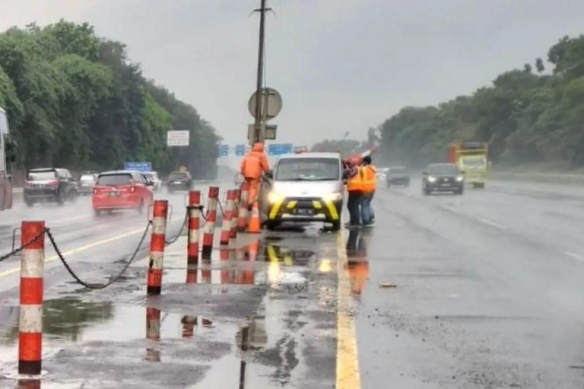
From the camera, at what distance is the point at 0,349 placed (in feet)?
27.3

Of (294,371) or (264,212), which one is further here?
(264,212)

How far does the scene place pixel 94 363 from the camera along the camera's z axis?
7711 mm

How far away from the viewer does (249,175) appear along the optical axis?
24.3 metres

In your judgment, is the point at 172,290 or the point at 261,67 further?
the point at 261,67

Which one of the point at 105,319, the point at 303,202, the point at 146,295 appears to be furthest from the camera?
the point at 303,202

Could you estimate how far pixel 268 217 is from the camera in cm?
2527

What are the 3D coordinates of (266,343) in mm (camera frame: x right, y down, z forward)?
(-204, 1187, 8703)

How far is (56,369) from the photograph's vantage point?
24.8ft

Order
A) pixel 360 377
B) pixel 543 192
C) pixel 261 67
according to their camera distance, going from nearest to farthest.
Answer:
pixel 360 377
pixel 261 67
pixel 543 192

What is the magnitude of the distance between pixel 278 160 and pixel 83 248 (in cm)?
880

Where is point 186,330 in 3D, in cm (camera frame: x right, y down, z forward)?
(-90, 116, 927)

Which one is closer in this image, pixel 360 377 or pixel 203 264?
pixel 360 377

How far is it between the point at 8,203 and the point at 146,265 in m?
15.5

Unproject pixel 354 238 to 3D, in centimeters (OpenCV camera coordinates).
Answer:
(125, 90, 2202)

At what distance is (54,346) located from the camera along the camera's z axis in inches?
334

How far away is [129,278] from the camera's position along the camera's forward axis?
1361cm

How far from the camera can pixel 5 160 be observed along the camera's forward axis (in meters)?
29.5

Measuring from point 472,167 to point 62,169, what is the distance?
28.5 meters

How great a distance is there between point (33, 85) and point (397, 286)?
5922cm

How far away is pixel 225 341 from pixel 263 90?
61.5 feet

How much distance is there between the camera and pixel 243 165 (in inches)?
955

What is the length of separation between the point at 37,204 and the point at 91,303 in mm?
39697
